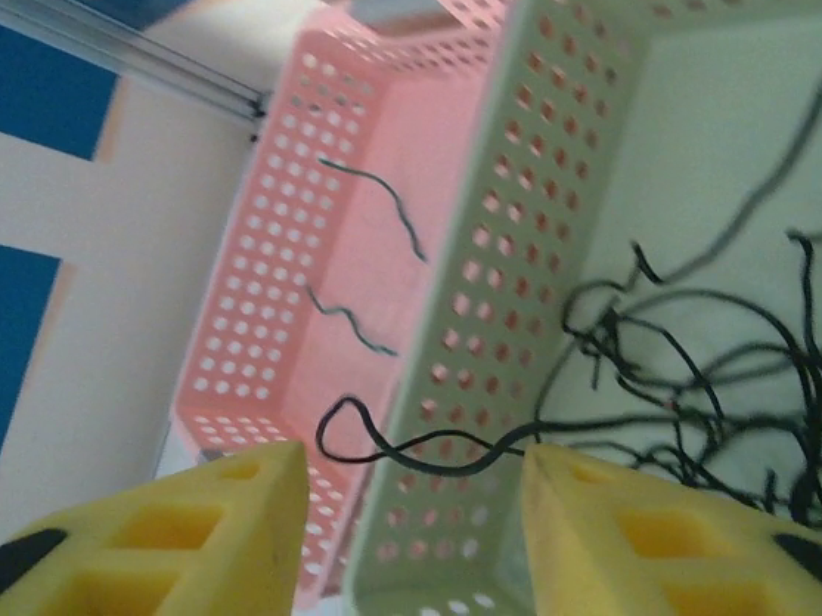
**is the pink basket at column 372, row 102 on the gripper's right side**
nope

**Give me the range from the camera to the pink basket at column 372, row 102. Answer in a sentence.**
I'd say 42.9 centimetres.

